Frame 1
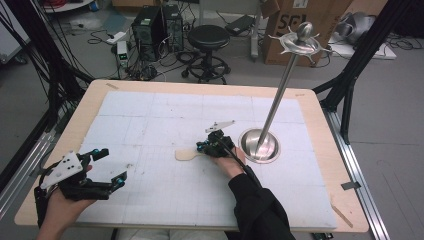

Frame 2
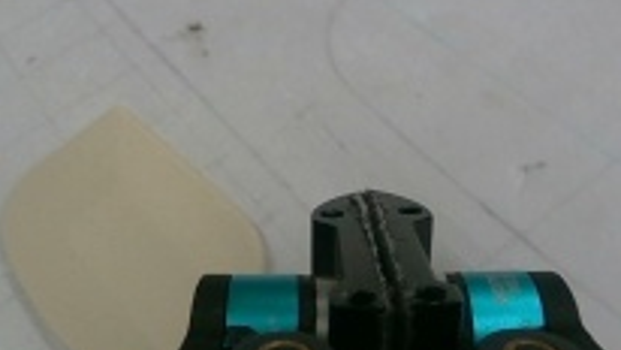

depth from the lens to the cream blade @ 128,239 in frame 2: 13 centimetres
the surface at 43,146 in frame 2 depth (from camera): 15 centimetres
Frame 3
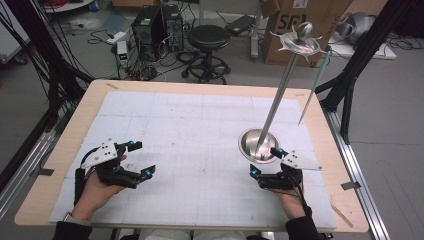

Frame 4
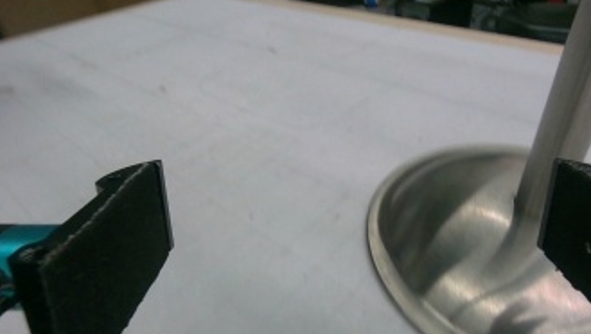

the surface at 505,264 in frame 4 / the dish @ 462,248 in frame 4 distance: 2 centimetres
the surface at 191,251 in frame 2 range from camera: 12 centimetres
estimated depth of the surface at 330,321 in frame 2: 7 centimetres
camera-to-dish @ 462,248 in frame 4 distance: 17 centimetres
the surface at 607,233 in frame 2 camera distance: 11 centimetres
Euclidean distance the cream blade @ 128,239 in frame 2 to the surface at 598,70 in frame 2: 10 centimetres
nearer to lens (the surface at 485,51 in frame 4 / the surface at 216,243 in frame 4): the surface at 216,243 in frame 4
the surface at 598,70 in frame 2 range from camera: 13 centimetres
